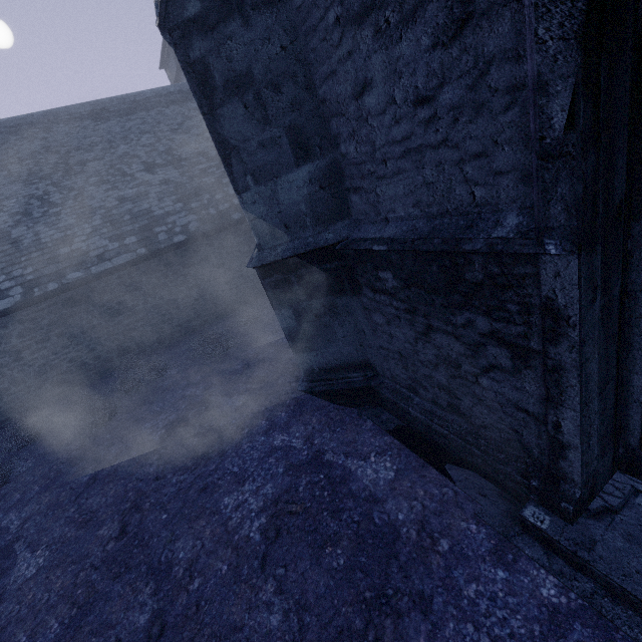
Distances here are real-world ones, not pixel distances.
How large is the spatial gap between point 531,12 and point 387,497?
3.80m

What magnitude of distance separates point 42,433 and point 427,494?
9044 mm

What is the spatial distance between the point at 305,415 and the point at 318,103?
4.12 m

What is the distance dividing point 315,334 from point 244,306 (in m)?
7.74

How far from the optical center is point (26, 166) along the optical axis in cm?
1130

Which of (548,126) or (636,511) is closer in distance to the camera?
(548,126)

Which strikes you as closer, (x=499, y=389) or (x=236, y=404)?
(x=499, y=389)

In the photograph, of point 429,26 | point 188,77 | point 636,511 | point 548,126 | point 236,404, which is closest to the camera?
point 548,126

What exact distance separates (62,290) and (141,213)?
11.2 feet

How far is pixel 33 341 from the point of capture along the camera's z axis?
9062mm

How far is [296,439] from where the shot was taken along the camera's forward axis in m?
4.64

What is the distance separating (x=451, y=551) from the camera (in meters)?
2.77

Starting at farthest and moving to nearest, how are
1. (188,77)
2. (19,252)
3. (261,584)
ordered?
1. (19,252)
2. (188,77)
3. (261,584)

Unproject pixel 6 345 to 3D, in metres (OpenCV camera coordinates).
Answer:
(-8.63, 0.67, 8.80)

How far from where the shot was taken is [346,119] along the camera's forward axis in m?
3.02

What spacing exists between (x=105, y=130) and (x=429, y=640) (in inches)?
678

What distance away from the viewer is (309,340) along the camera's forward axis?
15.1 feet

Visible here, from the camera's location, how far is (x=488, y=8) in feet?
5.70

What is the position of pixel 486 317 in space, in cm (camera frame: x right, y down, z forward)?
(124, -3, 241)

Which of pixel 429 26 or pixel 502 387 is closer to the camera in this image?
pixel 429 26

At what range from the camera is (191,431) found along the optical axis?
18.8 feet

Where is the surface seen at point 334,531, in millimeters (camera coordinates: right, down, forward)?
(138, 2141, 3270)

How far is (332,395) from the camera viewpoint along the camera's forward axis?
4.79 meters
